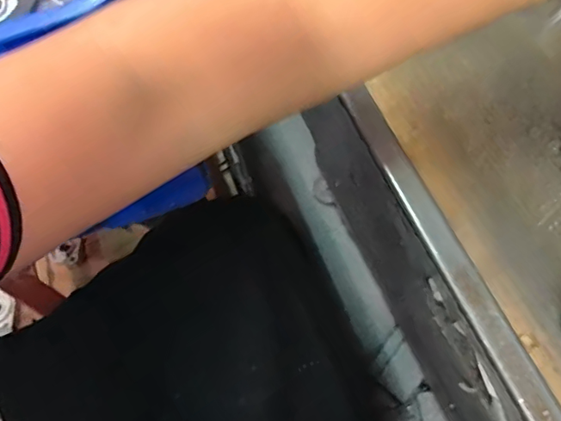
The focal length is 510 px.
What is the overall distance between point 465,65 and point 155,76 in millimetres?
221

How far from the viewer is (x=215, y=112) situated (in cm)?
23.5

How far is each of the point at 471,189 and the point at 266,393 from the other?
32.2 cm

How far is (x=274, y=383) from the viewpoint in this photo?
0.540 metres

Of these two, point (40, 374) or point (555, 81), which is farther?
point (40, 374)

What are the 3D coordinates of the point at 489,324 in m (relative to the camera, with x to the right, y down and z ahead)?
(0.104, 0.055, 0.257)

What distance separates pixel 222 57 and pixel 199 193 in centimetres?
36.0

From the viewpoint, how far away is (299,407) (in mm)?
557

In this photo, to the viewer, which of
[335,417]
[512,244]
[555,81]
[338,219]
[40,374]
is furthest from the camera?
[338,219]

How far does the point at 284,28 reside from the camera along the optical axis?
223mm

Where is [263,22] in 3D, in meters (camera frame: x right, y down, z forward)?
(-0.007, -0.083, 0.218)

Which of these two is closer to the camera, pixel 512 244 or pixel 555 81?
pixel 512 244

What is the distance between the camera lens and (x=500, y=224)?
0.955 ft

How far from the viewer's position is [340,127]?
37.2cm

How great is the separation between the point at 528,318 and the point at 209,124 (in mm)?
192

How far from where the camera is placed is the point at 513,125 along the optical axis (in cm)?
31.9

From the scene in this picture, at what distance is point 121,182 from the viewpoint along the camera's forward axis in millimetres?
229

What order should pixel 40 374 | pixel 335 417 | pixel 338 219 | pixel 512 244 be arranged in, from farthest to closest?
pixel 338 219 > pixel 335 417 > pixel 40 374 > pixel 512 244

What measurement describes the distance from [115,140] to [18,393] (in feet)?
1.202

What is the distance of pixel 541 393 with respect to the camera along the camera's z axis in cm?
24.2

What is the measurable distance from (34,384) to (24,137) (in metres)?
0.364

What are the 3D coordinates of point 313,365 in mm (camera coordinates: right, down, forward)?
(37, 165, 575)
